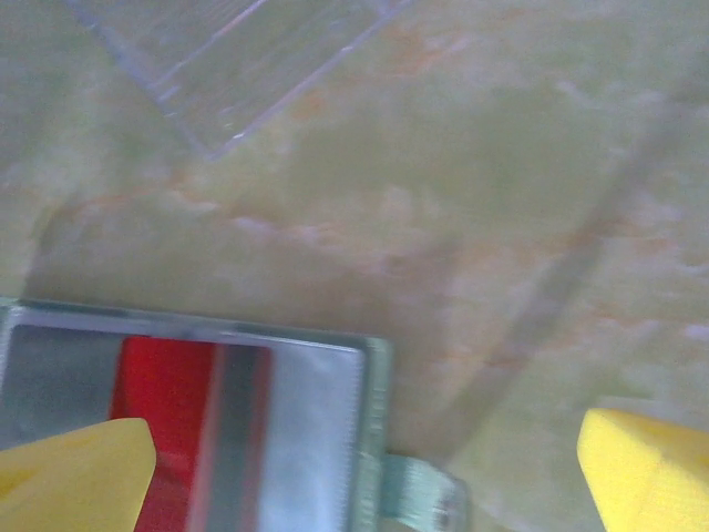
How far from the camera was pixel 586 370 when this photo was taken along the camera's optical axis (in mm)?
159

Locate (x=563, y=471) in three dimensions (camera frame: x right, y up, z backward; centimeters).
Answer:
(7.3, -7.3, -15.2)

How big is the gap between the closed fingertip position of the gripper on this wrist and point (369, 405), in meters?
0.060

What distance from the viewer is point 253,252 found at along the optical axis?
17.1 cm

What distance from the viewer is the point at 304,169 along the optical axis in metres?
0.177

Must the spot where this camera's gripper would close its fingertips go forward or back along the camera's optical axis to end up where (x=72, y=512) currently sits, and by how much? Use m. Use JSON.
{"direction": "back", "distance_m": 0.023}

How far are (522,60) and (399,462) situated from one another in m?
0.171

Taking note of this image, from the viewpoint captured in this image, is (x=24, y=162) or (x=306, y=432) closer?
(x=306, y=432)

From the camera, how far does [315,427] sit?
0.150m

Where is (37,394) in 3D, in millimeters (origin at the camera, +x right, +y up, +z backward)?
(-114, -45, -152)

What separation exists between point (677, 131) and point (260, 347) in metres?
0.188

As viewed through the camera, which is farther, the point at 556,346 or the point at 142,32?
the point at 142,32

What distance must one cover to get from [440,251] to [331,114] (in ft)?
0.240

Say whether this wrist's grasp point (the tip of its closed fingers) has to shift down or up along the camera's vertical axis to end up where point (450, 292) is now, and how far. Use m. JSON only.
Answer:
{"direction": "up", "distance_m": 0.027}

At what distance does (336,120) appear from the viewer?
181 mm

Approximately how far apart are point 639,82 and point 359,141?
121 millimetres

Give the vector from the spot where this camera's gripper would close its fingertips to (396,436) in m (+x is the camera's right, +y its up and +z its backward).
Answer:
(0.012, -0.025, -0.063)

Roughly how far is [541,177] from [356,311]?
9.2cm

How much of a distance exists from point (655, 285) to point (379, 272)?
0.348 feet

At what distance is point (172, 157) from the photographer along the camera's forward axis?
180 millimetres

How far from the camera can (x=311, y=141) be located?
0.179 m

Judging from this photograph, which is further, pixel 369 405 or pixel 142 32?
pixel 142 32

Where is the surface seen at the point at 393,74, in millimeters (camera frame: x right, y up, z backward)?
(16, 82, -184)

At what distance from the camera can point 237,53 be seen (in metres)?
0.188

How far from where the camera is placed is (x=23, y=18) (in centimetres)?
19.5
